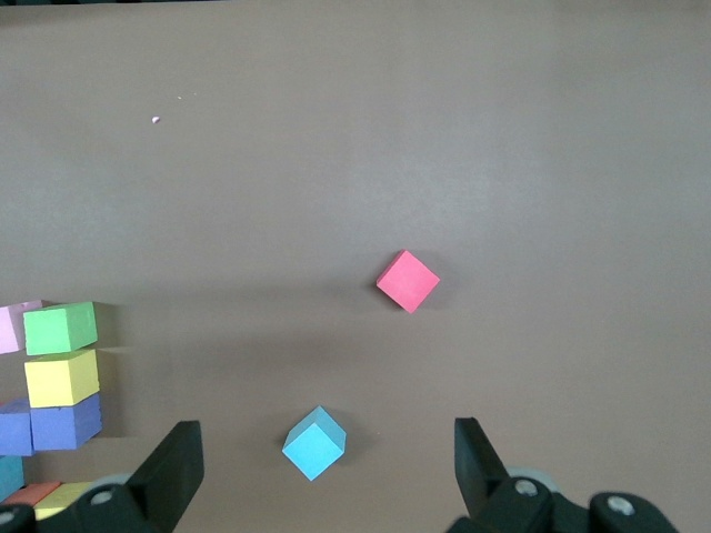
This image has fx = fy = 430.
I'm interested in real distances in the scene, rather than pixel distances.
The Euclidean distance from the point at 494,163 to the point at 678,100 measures 265 millimeters.
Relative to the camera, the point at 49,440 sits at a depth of 576 millimeters.
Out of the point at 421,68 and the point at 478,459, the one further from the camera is the point at 421,68.
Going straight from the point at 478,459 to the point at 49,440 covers 666 millimeters.
